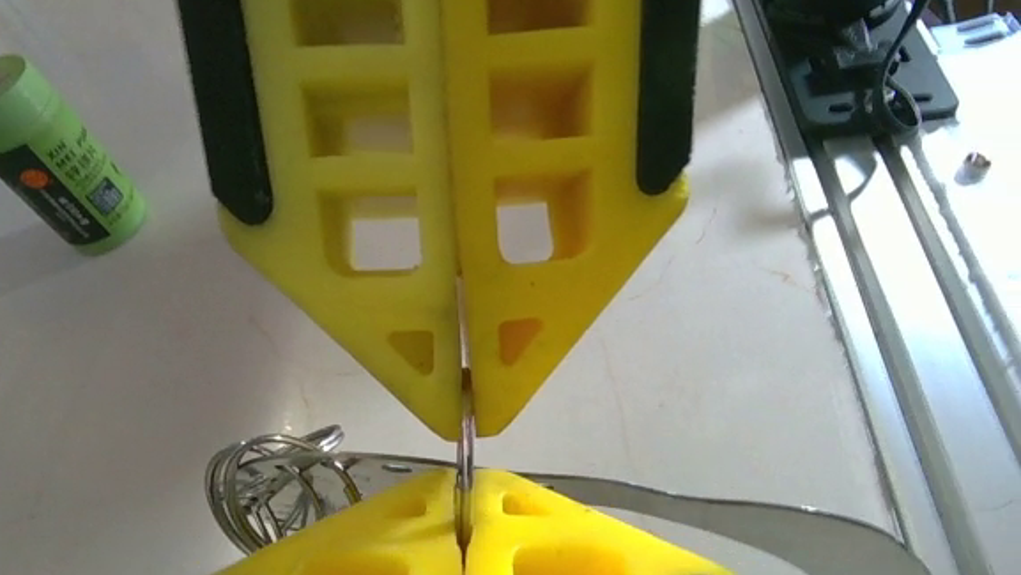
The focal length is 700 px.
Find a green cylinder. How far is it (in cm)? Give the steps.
Location: (0, 107)
Edge pixels: (12, 188), (80, 121)
Apparent size = √((80 − 12)² + (188 − 121)²) = 95 px
True size ≈ 4.9 cm
Depth = focal length × true size ÷ apparent size = 700 × 4.9 ÷ 95 = 36.1 cm
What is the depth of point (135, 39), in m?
0.559
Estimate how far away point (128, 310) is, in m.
0.371
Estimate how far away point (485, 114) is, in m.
0.070
